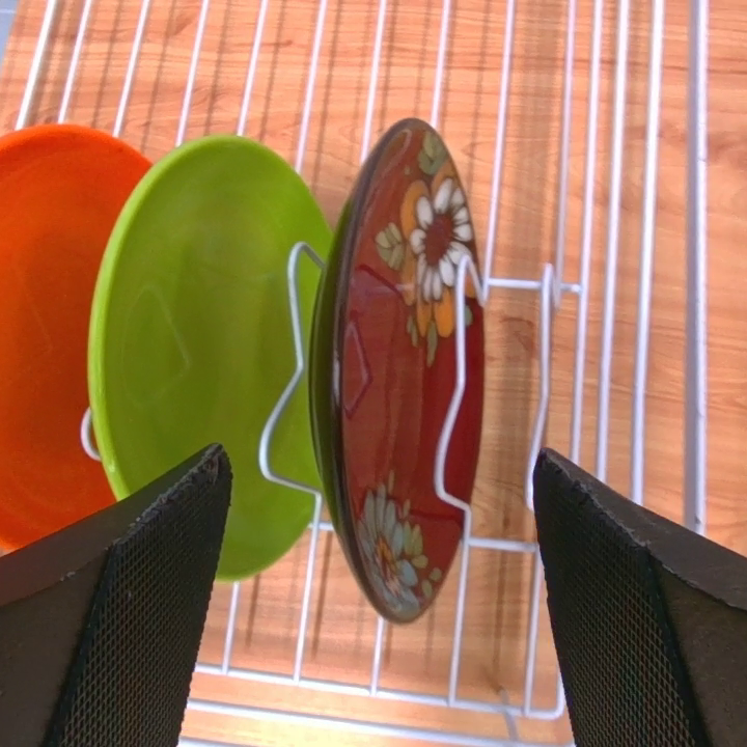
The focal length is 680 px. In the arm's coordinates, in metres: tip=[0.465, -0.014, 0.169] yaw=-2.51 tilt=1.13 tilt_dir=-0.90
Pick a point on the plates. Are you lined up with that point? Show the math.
Plates: at (178, 296)
Going straight down, the gripper lands at: (388, 480)
Gap right in the image: about -0.063 m
Gap up in the image: about 0.055 m
Image right, in the arm's axes = (cos(yaw), sin(yaw)) = (cos(-2.51), sin(-2.51)) = (-0.807, -0.590)
Image up, in the arm's axes = (-sin(yaw), cos(yaw)) = (0.590, -0.807)
Move = gap right * image right + gap up * image up = -0.063 * (-0.807, -0.590) + 0.055 * (0.590, -0.807) = (0.083, -0.007) m
Goal = tip + move = (0.465, -0.014) + (0.083, -0.007) = (0.548, -0.021) m
Length of the move = sqrt(0.083^2 + (-0.007)^2) = 0.083 m
Lined up (within 0.02 m)? 0.083 >= 0.02, so no
